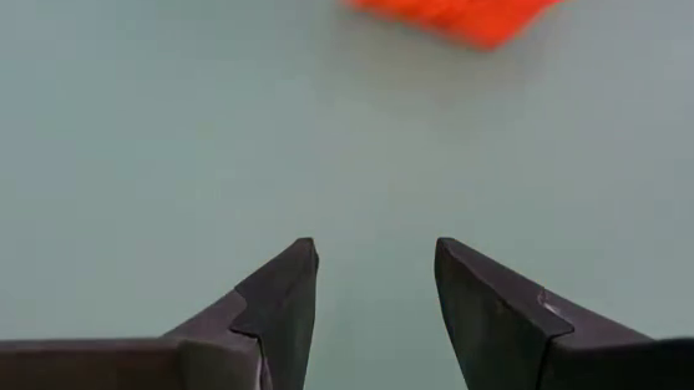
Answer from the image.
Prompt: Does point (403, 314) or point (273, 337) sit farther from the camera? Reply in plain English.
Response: It would be point (403, 314).

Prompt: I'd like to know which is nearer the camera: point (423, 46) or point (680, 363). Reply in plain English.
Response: That would be point (680, 363).

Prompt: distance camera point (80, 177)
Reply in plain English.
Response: Roughly 21.4 cm.

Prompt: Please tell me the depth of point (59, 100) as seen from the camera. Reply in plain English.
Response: 22.9 cm, roughly.

